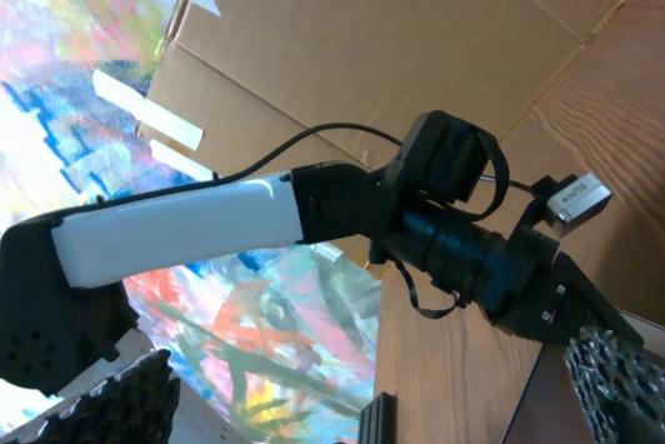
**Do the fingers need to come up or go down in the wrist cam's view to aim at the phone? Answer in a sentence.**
Shift down, then it points at the phone.

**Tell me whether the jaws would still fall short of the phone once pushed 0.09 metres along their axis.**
yes

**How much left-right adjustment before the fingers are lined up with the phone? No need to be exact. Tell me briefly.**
Something like 0.16 metres to the right.

